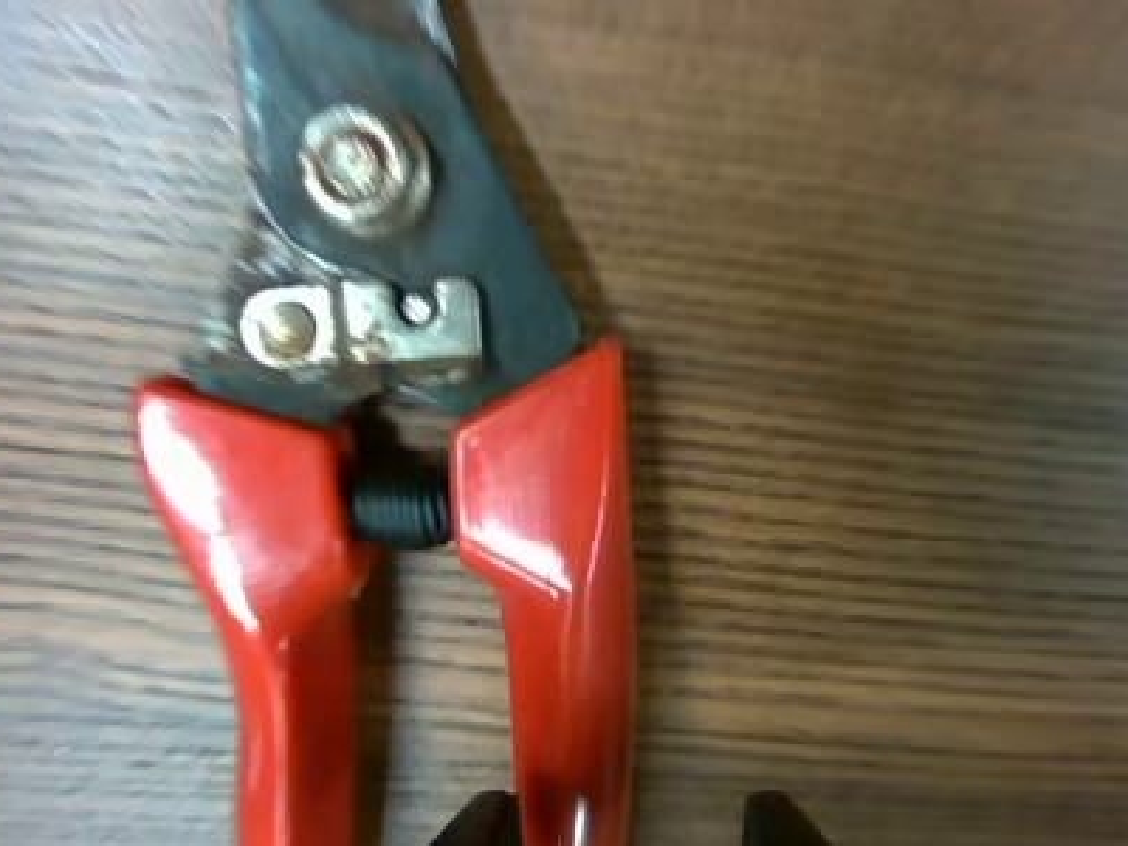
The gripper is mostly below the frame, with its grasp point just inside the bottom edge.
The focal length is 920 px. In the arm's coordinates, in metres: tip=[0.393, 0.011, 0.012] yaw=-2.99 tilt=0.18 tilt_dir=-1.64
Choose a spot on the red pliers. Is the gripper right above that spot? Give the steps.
Red pliers: at (393, 300)
Going straight down, the gripper lands at: (632, 783)
Gap right in the image ≈ -0.024 m
Gap up in the image ≈ 0.053 m
Image right, in the arm's axes = (cos(yaw), sin(yaw)) = (cos(-2.99), sin(-2.99)) = (-0.989, -0.151)
Image up, in the arm's axes = (-sin(yaw), cos(yaw)) = (0.151, -0.989)
Move = gap right * image right + gap up * image up = -0.024 * (-0.989, -0.151) + 0.053 * (0.151, -0.989) = (0.032, -0.049) m
Goal = tip + move = (0.393, 0.011) + (0.032, -0.049) = (0.425, -0.038) m
Distance to move = sqrt(0.032^2 + (-0.049)^2) = 0.059 m
Lined up (within 0.02 m)? 0.059 >= 0.02, so no
